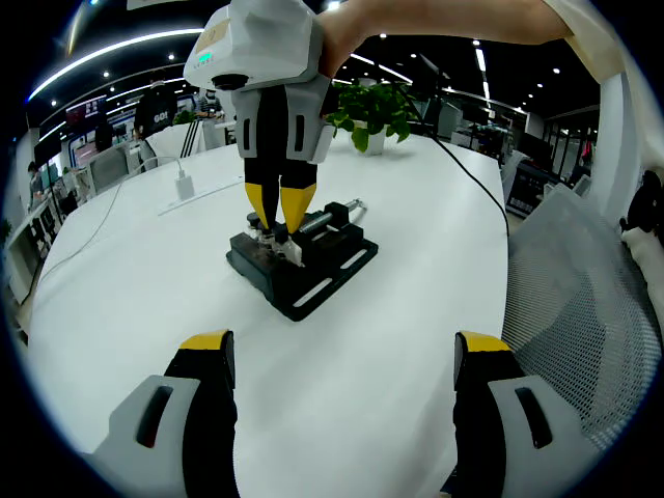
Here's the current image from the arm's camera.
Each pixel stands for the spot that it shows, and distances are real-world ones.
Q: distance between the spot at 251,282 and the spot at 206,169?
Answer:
approx. 572 mm
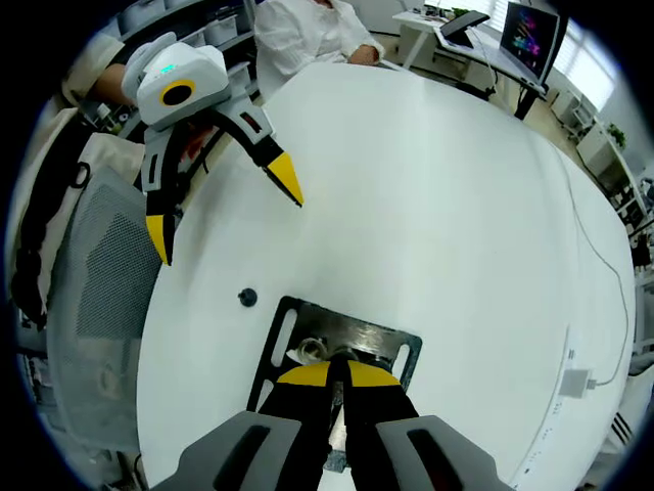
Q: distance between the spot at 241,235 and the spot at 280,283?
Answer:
approx. 73 mm
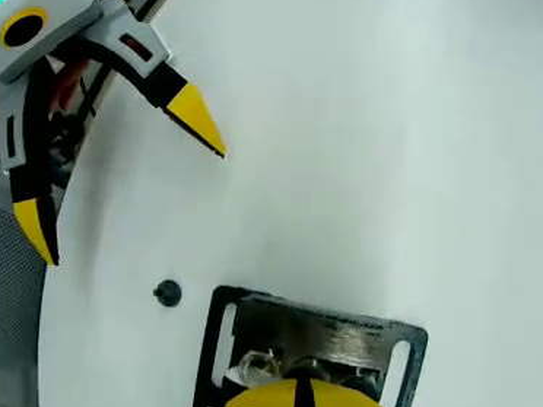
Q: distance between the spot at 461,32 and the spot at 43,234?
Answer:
approx. 376 mm
